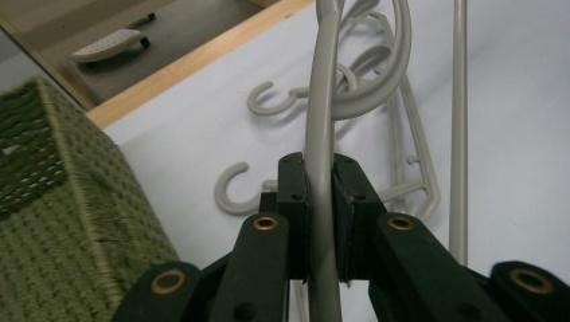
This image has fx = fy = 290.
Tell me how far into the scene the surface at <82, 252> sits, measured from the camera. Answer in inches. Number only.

11.4

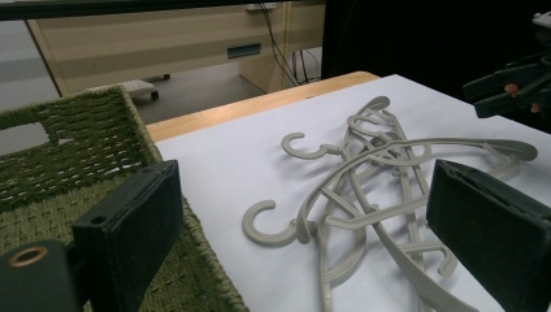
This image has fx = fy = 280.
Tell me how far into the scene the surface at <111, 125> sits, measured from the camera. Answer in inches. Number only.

13.1

